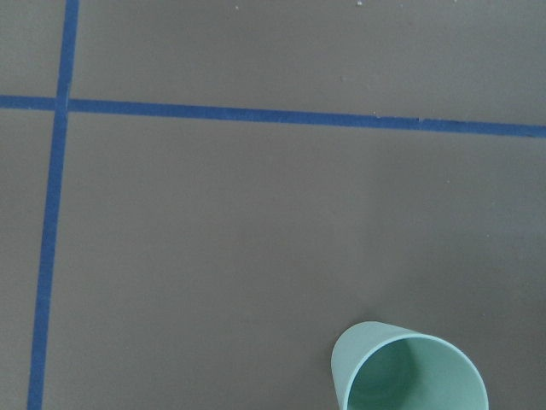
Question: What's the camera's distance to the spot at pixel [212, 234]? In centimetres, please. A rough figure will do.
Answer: 29

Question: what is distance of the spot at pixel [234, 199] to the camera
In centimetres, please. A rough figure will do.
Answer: 29

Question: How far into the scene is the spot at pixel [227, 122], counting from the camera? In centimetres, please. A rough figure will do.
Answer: 29

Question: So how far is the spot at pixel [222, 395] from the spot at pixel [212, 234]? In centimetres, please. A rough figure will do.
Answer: 11

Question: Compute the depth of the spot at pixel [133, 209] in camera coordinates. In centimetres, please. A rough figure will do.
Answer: 28

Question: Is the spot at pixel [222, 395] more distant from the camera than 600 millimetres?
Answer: no

